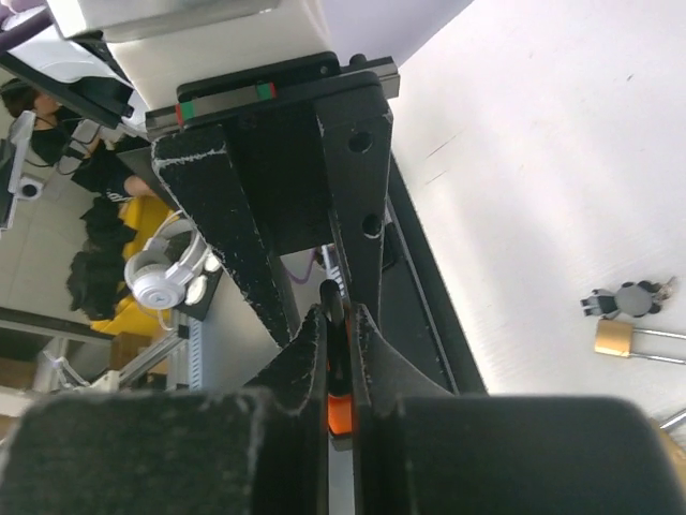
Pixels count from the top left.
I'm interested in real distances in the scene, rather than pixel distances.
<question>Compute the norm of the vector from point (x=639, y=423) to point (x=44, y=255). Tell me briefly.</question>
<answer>Roughly 2876mm in a straight line.</answer>
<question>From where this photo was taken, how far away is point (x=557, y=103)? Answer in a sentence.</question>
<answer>It's 476mm away.</answer>
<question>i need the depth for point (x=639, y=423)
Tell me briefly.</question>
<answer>32mm, roughly.</answer>
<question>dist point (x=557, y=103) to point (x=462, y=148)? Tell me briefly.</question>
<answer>About 120mm, straight-line.</answer>
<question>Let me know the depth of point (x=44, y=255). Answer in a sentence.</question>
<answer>Point (x=44, y=255) sits about 2338mm away.</answer>
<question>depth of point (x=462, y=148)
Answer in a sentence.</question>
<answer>Point (x=462, y=148) sits about 547mm away.</answer>
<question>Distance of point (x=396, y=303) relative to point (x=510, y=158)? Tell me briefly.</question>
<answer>223mm or so.</answer>
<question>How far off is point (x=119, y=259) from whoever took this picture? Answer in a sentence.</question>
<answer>I'd estimate 2246mm.</answer>
